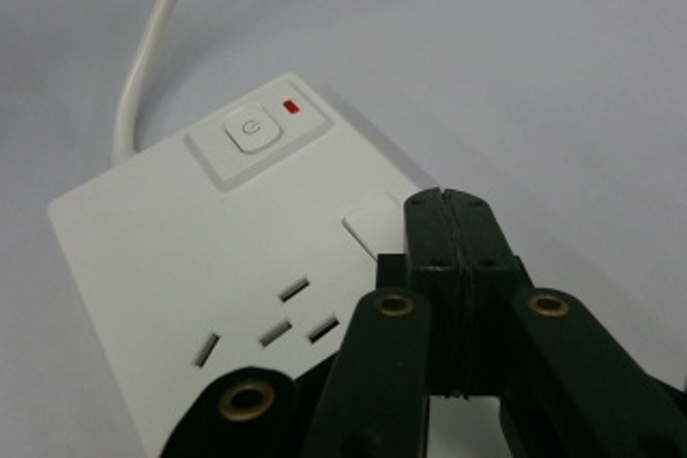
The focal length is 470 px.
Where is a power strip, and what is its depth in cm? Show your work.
Location: (181, 265)
Opposite edges: (98, 331), (393, 168)
Size in pixels = √((393 - 98)² + (331 - 168)²) = 337 px
Real size ≈ 8.2 cm
Depth = focal length · real size / size in pixels = 470 · 8.2 / 337 = 11.4 cm
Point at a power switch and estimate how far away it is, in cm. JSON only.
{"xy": [252, 132], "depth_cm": 13.7}
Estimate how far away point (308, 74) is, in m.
0.190
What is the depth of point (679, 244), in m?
0.137
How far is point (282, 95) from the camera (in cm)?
14.7
